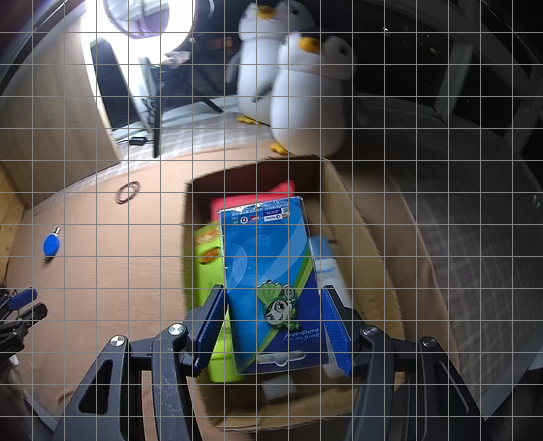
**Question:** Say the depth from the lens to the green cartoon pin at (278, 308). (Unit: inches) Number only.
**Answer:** 4.4

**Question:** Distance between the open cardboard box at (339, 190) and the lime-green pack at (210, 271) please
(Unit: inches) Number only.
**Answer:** 6.1

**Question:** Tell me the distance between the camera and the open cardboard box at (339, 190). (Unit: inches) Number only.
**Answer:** 8.5

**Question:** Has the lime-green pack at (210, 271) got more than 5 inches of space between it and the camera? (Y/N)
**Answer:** Y

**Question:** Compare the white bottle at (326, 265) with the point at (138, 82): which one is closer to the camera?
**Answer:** white bottle at (326, 265)

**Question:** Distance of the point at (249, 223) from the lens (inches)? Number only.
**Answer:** 5.2

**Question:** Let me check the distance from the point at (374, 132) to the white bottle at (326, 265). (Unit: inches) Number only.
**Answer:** 13.6

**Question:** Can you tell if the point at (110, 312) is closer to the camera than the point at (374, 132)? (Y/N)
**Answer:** Y

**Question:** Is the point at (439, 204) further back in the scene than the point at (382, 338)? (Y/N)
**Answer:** Y

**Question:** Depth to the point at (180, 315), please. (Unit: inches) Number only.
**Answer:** 8.3

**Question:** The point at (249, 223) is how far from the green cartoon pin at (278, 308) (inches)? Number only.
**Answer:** 2.2

